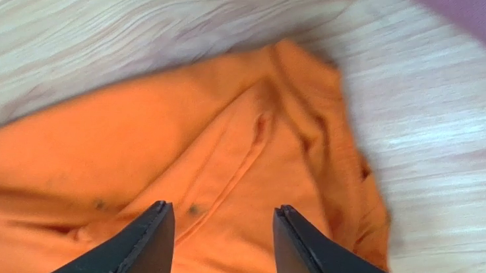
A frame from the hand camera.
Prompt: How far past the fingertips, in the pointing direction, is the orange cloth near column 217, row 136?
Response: about 107mm

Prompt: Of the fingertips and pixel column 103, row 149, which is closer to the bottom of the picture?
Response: the fingertips

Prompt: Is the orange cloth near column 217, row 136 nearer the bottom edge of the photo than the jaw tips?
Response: no

